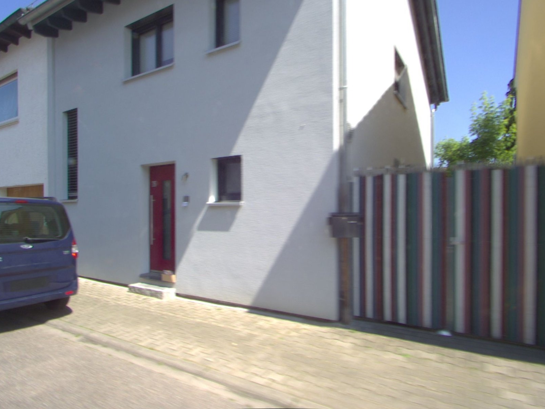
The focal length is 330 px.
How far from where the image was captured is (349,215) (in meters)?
4.35

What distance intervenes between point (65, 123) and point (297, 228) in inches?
271

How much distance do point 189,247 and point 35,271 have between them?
222cm

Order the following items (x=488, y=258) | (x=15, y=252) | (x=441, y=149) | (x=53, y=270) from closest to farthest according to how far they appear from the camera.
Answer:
(x=488, y=258)
(x=15, y=252)
(x=53, y=270)
(x=441, y=149)

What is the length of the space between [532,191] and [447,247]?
1.04 metres

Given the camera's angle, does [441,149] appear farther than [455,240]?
Yes

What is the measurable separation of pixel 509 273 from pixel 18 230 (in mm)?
6600

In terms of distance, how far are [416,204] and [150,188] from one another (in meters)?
5.05

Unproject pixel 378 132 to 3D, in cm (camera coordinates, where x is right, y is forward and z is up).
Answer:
(198, 624, 129)

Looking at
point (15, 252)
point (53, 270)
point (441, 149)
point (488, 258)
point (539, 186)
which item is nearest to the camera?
point (539, 186)

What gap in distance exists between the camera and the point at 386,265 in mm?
4343

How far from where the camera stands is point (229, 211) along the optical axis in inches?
216

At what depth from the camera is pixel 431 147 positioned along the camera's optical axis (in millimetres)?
12719

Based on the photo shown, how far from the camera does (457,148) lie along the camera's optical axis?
13.1 m

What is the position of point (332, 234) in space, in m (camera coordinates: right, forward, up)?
(0.82, 4.51, -0.39)

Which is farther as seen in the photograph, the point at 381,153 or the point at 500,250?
the point at 381,153

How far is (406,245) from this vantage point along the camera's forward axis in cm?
427

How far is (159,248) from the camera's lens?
667 cm

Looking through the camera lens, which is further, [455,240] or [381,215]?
[381,215]

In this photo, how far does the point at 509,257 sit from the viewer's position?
368cm

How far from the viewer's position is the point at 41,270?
4.61m

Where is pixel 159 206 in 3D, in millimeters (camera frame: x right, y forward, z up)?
(-2239, 6684, -43)

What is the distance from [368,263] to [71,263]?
14.2 ft
